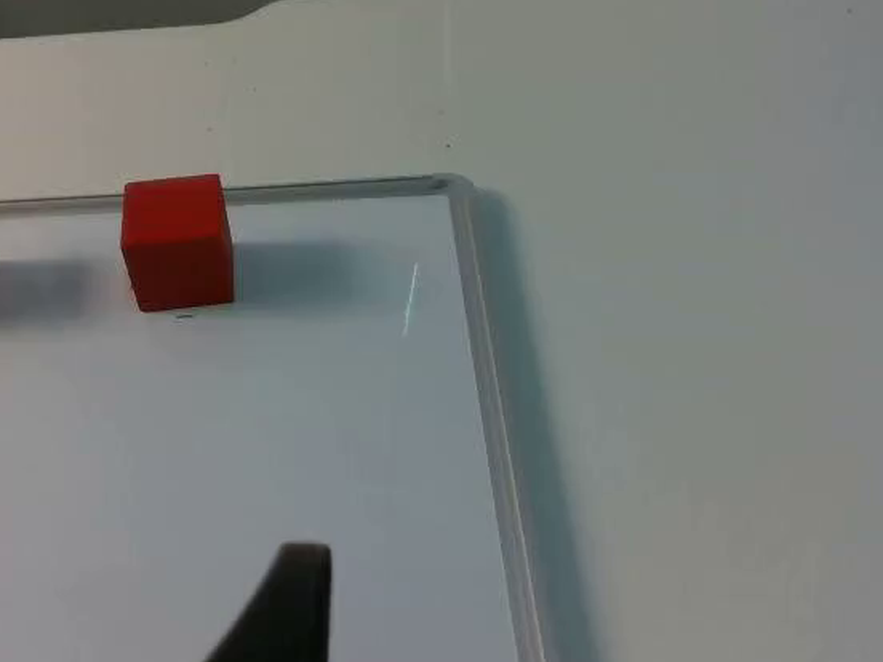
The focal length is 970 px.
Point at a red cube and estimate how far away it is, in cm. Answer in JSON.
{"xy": [176, 242], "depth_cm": 48.2}
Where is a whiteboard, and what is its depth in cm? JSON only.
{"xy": [88, 470], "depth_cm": 45.1}
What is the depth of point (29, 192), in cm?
59.3
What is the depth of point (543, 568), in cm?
40.9
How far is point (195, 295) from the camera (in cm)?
51.0
